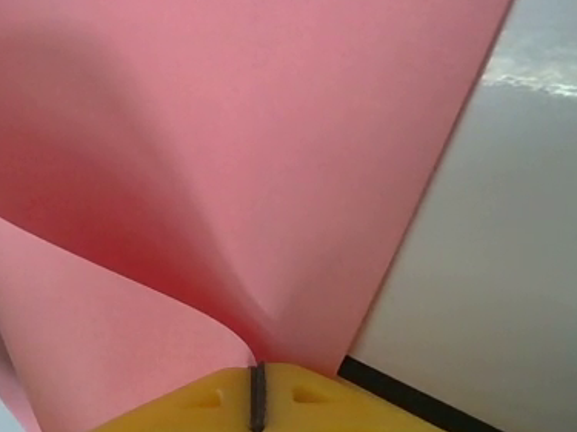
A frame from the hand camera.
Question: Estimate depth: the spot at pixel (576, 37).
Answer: I'd estimate 6.3 cm.

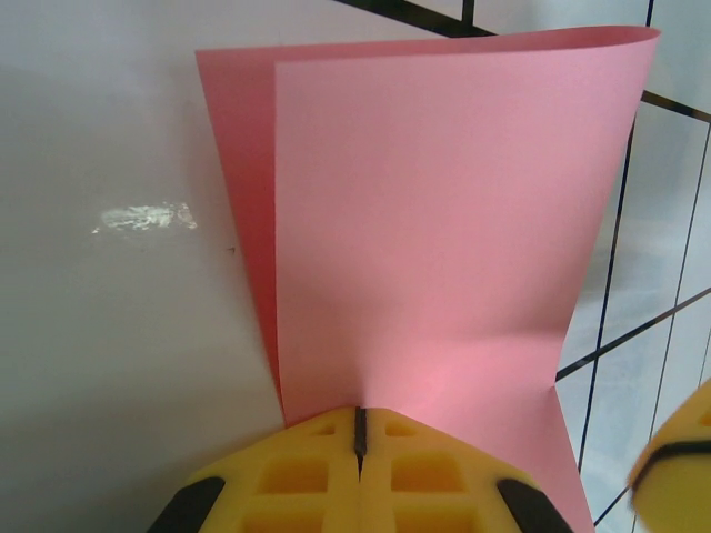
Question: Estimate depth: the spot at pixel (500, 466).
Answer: I'd estimate 6.7 cm.

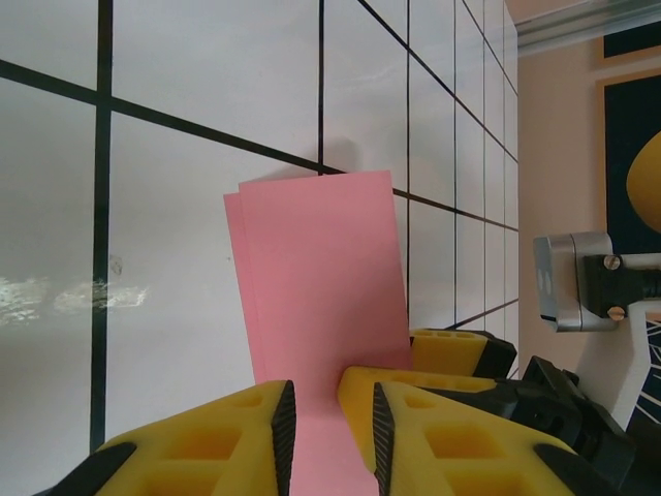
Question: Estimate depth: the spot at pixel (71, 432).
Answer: I'd estimate 10.2 cm.

